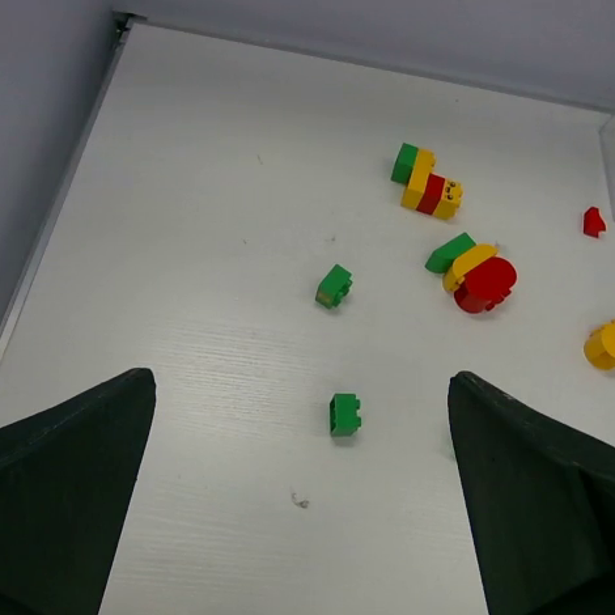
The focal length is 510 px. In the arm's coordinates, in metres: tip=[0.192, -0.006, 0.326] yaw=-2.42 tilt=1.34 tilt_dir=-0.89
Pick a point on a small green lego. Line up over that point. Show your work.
Small green lego: at (346, 421)
Where the gripper would land: (260, 504)
Gap right in the image ≈ 0.070 m
Gap up in the image ≈ 0.065 m
Image right, in the arm's axes = (cos(yaw), sin(yaw)) = (cos(-2.42), sin(-2.42)) = (-0.751, -0.661)
Image up, in the arm's axes = (-sin(yaw), cos(yaw)) = (0.661, -0.751)
Move = gap right × image right + gap up × image up = 0.070 × (-0.751, -0.661) + 0.065 × (0.661, -0.751) = (-0.010, -0.095) m
Goal = tip + move = (0.192, -0.006) + (-0.010, -0.095) = (0.182, -0.101) m
Length of the move = √((-0.010)² + (-0.095)²) = 0.096 m
Lined up before the move (within 0.02 m)? 0.096 ≥ 0.02, so no
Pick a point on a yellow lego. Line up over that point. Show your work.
Yellow lego: at (471, 258)
Where the gripper would land: (260, 504)
Gap right in the image ≈ 0.204 m
Gap up in the image ≈ 0.240 m
Image right, in the arm's axes = (cos(yaw), sin(yaw)) = (cos(-2.42), sin(-2.42)) = (-0.751, -0.661)
Image up, in the arm's axes = (-sin(yaw), cos(yaw)) = (0.661, -0.751)
Move = gap right × image right + gap up × image up = 0.204 × (-0.751, -0.661) + 0.240 × (0.661, -0.751) = (0.005, -0.315) m
Goal = tip + move = (0.192, -0.006) + (0.005, -0.315) = (0.197, -0.321) m
Length of the move = √(0.005² + (-0.315)²) = 0.315 m
Lined up before the move (within 0.02 m)? 0.315 ≥ 0.02, so no
